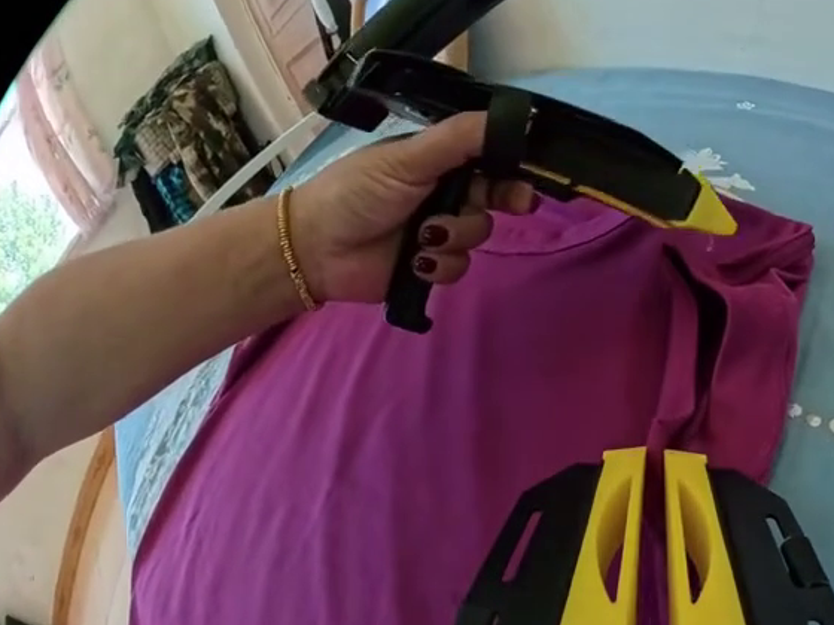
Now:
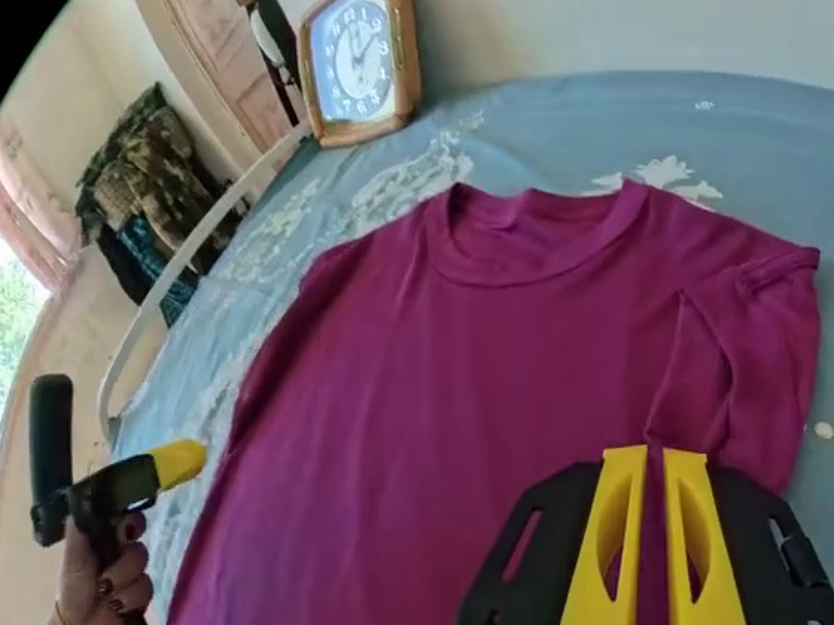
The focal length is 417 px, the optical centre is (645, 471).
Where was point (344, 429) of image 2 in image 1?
[336, 381]
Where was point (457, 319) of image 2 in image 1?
[466, 282]
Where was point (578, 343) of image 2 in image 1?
[585, 314]
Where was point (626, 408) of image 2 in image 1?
[627, 383]
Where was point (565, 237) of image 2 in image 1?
[586, 213]
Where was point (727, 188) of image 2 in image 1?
[760, 183]
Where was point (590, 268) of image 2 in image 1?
[608, 243]
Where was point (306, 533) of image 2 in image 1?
[280, 483]
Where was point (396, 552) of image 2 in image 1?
[366, 511]
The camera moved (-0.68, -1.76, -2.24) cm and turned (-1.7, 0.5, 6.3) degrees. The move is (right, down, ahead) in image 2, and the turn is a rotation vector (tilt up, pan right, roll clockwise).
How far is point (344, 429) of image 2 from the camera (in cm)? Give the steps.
Same point in image 1: (336, 381)
Lens distortion: too large to triangulate
Depth ~ 30.1 cm
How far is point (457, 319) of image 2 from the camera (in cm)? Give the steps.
Same point in image 1: (466, 282)
Lens distortion: too large to triangulate
Depth ~ 32.0 cm
